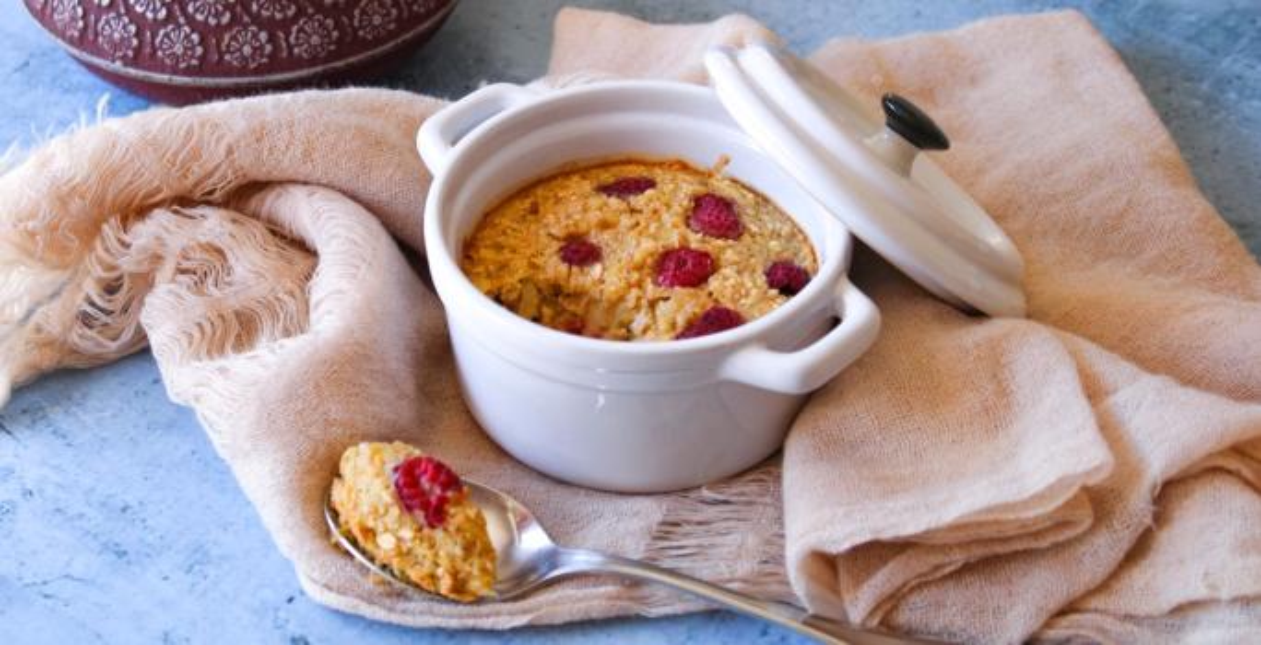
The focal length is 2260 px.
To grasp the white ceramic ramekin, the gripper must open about 11.1 cm.
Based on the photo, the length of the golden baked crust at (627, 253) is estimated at 8.6 cm.
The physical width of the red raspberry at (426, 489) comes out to 1.4 cm.
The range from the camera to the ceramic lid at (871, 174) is 53.5 cm.
